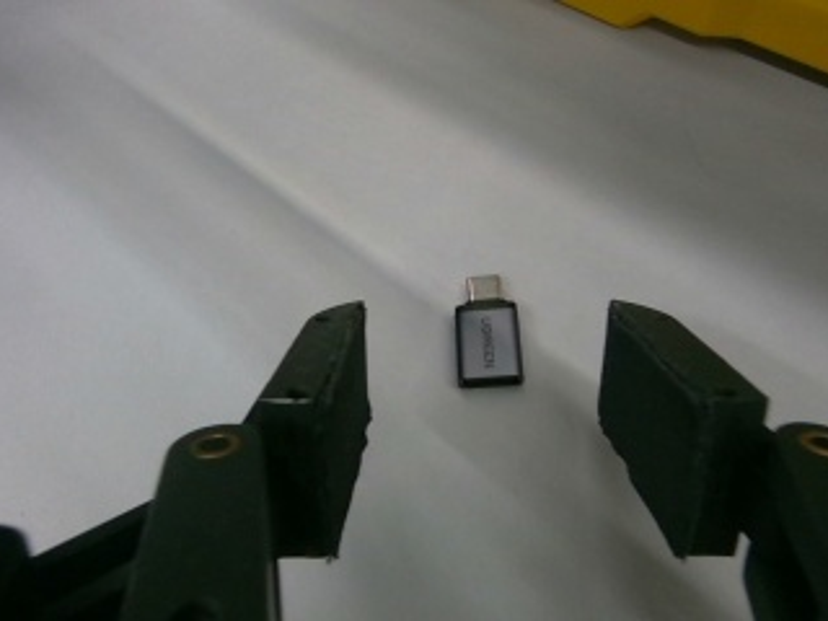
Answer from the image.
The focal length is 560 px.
Query: Quick one: is the small grey USB adapter @ (487, 322) under 30 millimetres wide? Write 1 for yes and 0 for no.
Result: 1
Query: If I'm looking through this camera, how far away is the small grey USB adapter @ (487, 322)? (in millimeters) Roughly is fine. Write numbers in words.
Result: one hundred twenty-six millimetres
